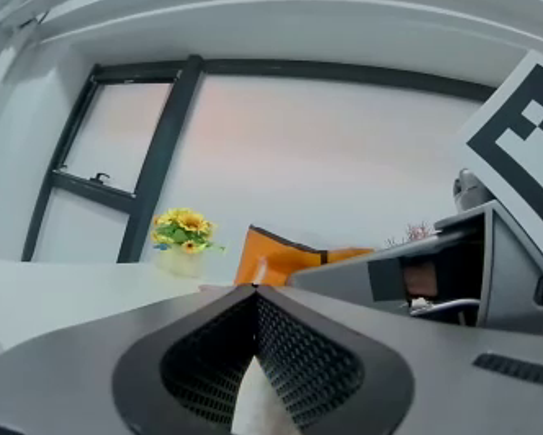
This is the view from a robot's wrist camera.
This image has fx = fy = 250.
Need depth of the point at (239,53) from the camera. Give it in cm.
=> ~110.0 cm
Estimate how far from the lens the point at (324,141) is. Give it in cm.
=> ~107.2 cm
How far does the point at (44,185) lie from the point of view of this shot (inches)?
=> ~52.6 in
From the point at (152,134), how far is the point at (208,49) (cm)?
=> ~57.9 cm
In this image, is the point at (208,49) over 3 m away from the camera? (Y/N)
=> N
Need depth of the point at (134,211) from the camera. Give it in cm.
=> ~114.1 cm
